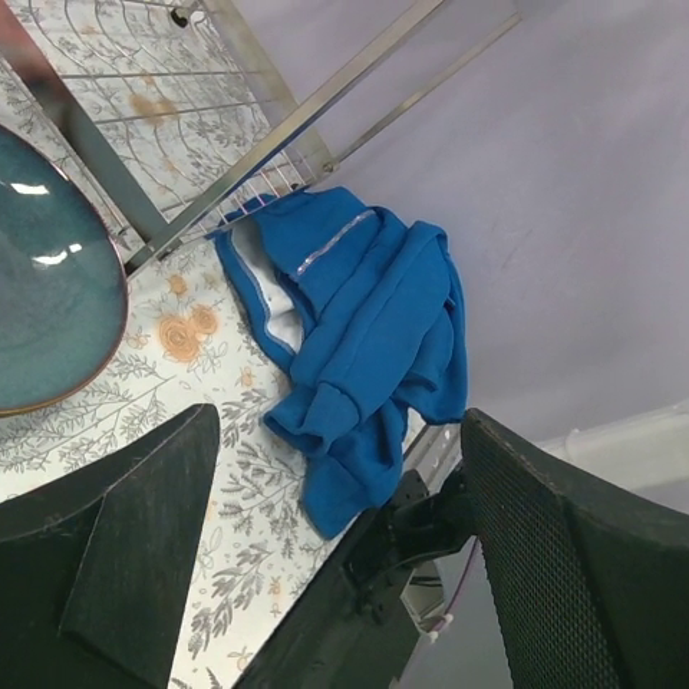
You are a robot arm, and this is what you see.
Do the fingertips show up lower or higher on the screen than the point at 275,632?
higher
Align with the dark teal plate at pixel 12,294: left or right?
left
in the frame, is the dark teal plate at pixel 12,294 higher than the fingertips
yes
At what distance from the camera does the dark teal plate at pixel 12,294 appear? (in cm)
35.4 centimeters
